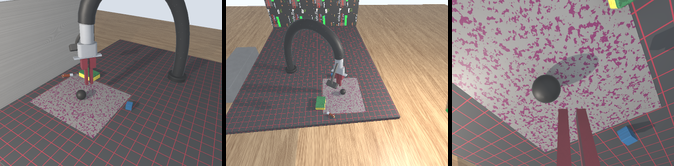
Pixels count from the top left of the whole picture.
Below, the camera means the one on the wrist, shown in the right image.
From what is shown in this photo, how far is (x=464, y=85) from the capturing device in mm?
189

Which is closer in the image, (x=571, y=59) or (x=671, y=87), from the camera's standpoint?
(x=571, y=59)

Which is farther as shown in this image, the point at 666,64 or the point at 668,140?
the point at 668,140

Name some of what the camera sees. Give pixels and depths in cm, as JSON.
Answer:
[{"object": "block", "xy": [627, 136], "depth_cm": 22.4}, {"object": "ball", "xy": [546, 88], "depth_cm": 14.8}]

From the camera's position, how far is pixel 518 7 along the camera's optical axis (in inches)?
5.33

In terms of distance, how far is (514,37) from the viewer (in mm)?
152

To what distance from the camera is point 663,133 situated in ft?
0.82

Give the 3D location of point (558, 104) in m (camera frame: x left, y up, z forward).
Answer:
(0.008, -0.038, 0.209)

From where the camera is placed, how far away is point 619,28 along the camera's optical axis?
0.480 feet

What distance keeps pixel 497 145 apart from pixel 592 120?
21.7 centimetres

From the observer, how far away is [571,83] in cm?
18.7

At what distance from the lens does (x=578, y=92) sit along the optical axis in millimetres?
196

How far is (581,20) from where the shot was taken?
0.467ft

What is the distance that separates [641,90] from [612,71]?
63 mm

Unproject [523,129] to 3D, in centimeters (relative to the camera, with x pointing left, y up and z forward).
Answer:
(8.0, -9.5, 24.4)

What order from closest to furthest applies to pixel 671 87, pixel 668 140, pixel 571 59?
pixel 571 59 → pixel 671 87 → pixel 668 140

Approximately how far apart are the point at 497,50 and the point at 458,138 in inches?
9.17

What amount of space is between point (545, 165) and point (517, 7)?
356 millimetres
